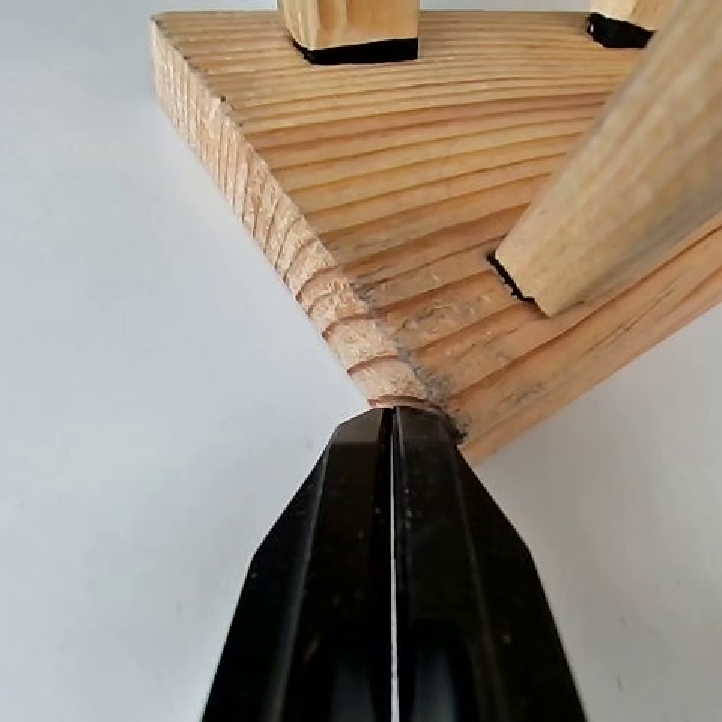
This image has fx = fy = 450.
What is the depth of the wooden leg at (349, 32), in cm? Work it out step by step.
Real size ~ 4.3 cm
Opposite edges: (289, 32), (417, 32)
Apparent size = 417 - 289 = 128 px
Distance = focal length * real size / apparent size = 450 * 4.3 / 128 = 15.1 cm
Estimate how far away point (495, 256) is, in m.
0.118
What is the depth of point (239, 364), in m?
0.122
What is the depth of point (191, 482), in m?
0.105
